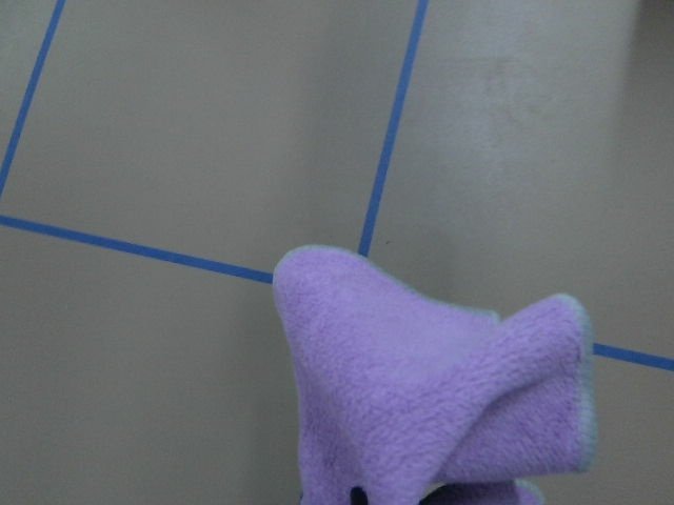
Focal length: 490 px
Say how far the surface at (x=597, y=153) is from the surface at (x=471, y=23). Give it in meters. Round it. Leave out the unit.

0.18

Range to the surface at (x=162, y=228) in meters? Round it. Leave out the unit.

0.48

How long would a straight line from the surface at (x=125, y=441) to the surface at (x=38, y=444) be in meters? Round it. Leave out the unit.

0.09

Between the surface at (x=617, y=225) and the surface at (x=162, y=228), how far is it in meters? Round it. Leave out the unit.

0.43

Checking: how far is the surface at (x=38, y=444) from my camera right now in meters? Round it. Leave out the unit.

0.46

Estimate the distance between the camera and the surface at (x=622, y=197). Give it in meters. Round it. Leave out the unit.

0.44

